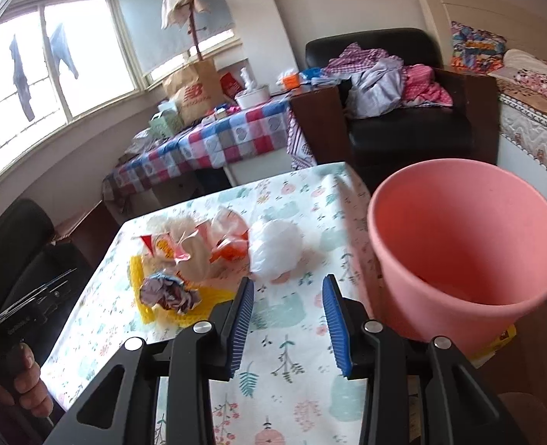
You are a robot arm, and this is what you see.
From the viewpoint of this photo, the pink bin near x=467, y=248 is 10.1 inches away.
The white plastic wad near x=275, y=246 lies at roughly 8.8 inches from the camera.
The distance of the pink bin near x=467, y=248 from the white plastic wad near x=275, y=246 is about 10.9 inches.
